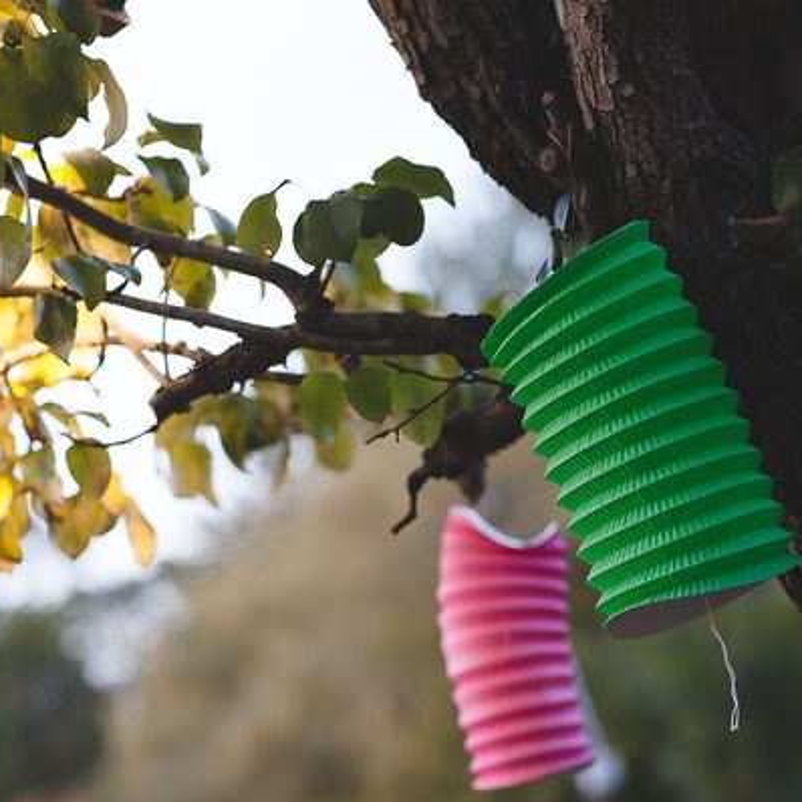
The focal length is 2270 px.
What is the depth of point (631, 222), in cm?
155.0
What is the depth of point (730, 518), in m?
1.497
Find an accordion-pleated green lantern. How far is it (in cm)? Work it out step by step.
Position in the image: (641, 436)
Edges: (573, 258), (706, 609)
Apparent span = sqrt((706 - 573)^2 + (609 - 258)^2) = 375 px
Real span ≈ 25.3 cm
Depth = focal length * real span / apparent span = 2270 * 25.3 / 375 = 153.1 cm
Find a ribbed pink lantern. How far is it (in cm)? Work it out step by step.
Position in the image: (510, 651)
Edges: (476, 512), (532, 780)
Apparent span = sqrt((532 - 476)^2 + (780 - 512)^2) = 274 px
Real span ≈ 28.1 cm
Depth = focal length * real span / apparent span = 2270 * 28.1 / 274 = 232.8 cm
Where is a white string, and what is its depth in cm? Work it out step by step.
Position in the image: (730, 670)
Edges: (708, 601), (738, 728)
Apparent span = sqrt((738 - 708)^2 + (728 - 601)^2) = 130 px
Real span ≈ 9.4 cm
Depth = focal length * real span / apparent span = 2270 * 9.4 / 130 = 164.1 cm
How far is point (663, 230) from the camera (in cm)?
156.6
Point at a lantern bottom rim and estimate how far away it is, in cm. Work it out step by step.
Position in the image: (672, 611)
Edges: (605, 629), (768, 579)
Apparent span = sqrt((768 - 605)^2 + (629 - 579)^2) = 170 px
Real span ≈ 11.9 cm
Depth = focal length * real span / apparent span = 2270 * 11.9 / 170 = 158.9 cm
